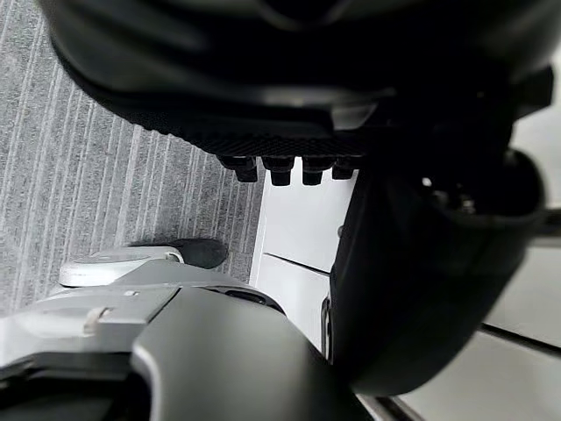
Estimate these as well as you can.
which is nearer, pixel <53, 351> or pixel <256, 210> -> pixel <53, 351>
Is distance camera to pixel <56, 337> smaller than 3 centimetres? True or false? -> false
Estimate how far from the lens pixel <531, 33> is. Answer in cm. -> approx. 3.9 centimetres
